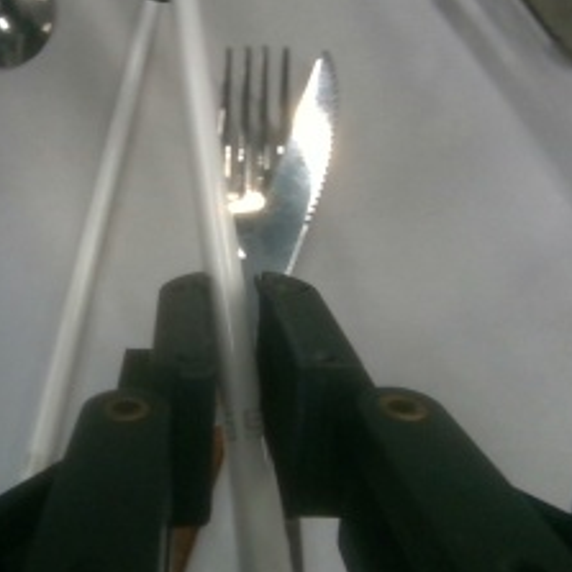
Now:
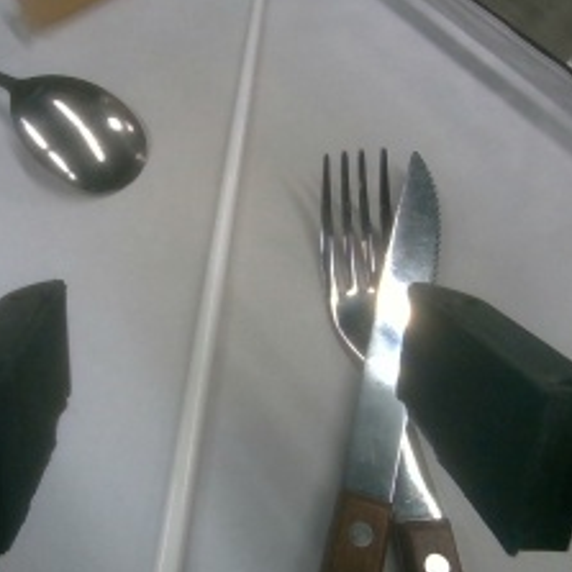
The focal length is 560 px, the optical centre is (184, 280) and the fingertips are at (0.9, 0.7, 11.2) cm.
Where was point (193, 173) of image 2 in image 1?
[100, 52]
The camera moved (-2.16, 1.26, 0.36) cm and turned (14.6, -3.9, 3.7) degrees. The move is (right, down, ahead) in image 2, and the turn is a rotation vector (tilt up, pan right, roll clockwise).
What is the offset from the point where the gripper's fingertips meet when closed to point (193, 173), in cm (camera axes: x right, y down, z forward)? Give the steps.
Same point in image 1: (100, 52)
Lens distortion: small
Corrected for the turn = (100, 52) rotated by (-14.6, 3.9, -3.7) degrees = (134, 211)
Disparity in x = 134 − 193 = -59 px
Pixels from centre = 134 − 184 = -50 px
Depth = (focal length × move right − pixels from centre × move ahead) ÷ disparity = (560 × (-2.16) − (-50) × 0.36) ÷ (-59) = (-1209.6 − (-18)) ÷ (-59) = -1191.6 ÷ (-59) = 20.2 cm
Right of the camera = (x − centre x) × depth ÷ focal length = (193 − 184) × 20.2 ÷ 560 = 0.3 cm
Down from the camera = (y − centre y) × depth ÷ focal length = (173 − 280) × 20.2 ÷ 560 = -3.9 cm
Offset = (right, down, depth) − fingertips = (0.3, -3.9, 20.2) − (0.9, 0.7, 11.2) = (-0.6, -4.6, 9.0) cm
Would the fingertips close on that exact spot? no
